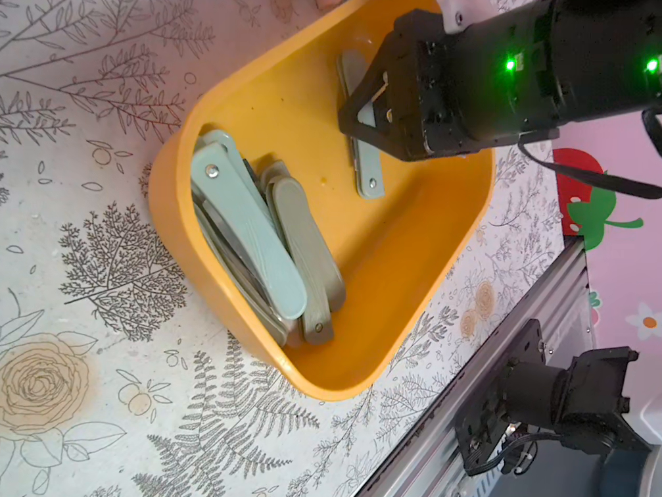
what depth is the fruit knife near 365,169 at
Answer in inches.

12.9 inches

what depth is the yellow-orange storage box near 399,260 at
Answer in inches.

12.5 inches

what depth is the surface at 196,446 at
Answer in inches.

10.0 inches

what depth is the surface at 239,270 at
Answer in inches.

9.3 inches

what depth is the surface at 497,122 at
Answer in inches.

8.6 inches

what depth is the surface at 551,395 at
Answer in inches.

16.7 inches

